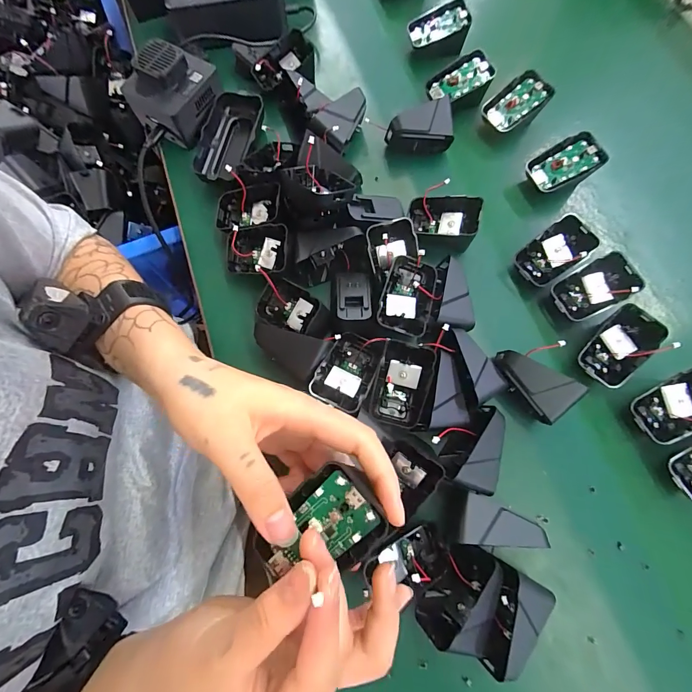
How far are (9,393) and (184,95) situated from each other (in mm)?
337

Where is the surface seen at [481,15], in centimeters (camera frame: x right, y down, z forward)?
(27.5, -66.8, 72.9)

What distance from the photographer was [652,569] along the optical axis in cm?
28.5

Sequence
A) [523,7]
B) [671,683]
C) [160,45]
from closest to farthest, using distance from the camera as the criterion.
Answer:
[671,683]
[160,45]
[523,7]

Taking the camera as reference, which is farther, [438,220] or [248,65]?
[248,65]

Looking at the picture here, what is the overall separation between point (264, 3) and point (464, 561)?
0.60m

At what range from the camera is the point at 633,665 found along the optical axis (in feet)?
0.89

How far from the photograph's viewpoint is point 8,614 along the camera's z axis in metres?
0.18

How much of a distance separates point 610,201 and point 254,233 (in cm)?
62.5

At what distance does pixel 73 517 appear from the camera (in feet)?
0.71

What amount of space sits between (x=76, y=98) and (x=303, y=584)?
1.739ft

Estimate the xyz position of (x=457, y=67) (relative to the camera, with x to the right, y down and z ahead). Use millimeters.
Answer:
(128, -319, 413)

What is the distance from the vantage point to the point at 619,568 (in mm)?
287

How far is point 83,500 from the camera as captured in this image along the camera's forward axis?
22.2cm

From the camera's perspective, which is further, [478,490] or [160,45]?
[160,45]

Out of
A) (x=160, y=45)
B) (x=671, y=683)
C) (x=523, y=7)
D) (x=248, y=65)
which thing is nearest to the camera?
(x=671, y=683)

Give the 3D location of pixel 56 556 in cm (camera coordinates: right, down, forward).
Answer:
(-16.4, 12.0, 20.5)

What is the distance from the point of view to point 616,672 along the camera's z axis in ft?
0.89

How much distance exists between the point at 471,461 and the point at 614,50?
0.75 m

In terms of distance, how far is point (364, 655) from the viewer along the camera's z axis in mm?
175

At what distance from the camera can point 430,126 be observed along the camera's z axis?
14.17 inches

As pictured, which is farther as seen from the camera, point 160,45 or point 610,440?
point 160,45
